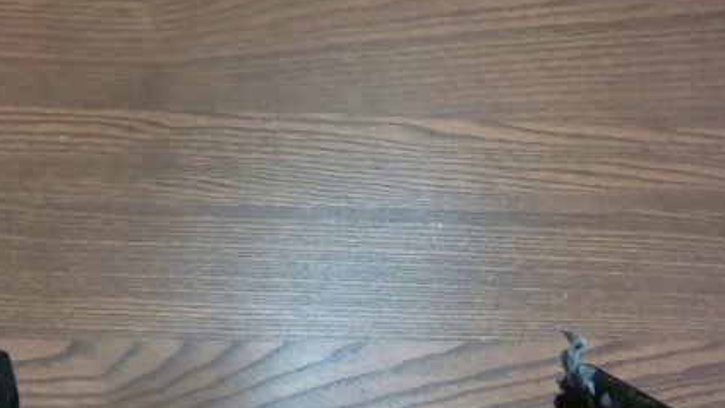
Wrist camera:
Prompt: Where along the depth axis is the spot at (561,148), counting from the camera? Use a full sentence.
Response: The spot at (561,148) is at a depth of 44.5 cm.

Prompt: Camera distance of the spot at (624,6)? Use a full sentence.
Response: The estimated depth of the spot at (624,6) from the camera is 50.4 cm.

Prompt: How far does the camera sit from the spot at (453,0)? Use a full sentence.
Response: From the lens, the spot at (453,0) is about 47.1 cm away.

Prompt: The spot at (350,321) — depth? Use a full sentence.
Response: The spot at (350,321) has a depth from the camera of 37.1 cm.

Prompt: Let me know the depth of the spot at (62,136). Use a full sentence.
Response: Relative to the camera, the spot at (62,136) sits at a depth of 36.7 cm.

